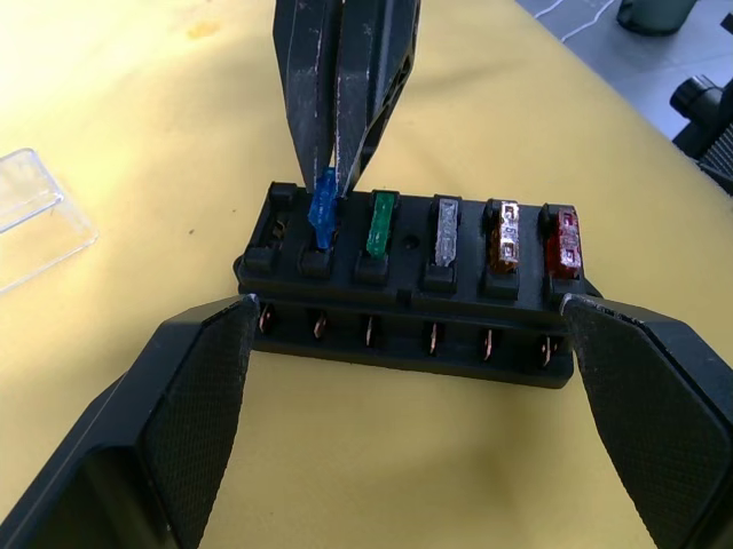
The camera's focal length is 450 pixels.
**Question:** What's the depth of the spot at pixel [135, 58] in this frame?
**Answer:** ~24.6 centimeters

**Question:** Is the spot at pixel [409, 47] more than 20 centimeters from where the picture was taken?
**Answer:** no

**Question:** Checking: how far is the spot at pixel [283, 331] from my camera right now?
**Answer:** ~12.9 centimeters

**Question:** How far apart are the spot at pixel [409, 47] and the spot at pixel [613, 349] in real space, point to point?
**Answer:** ~8.3 centimeters

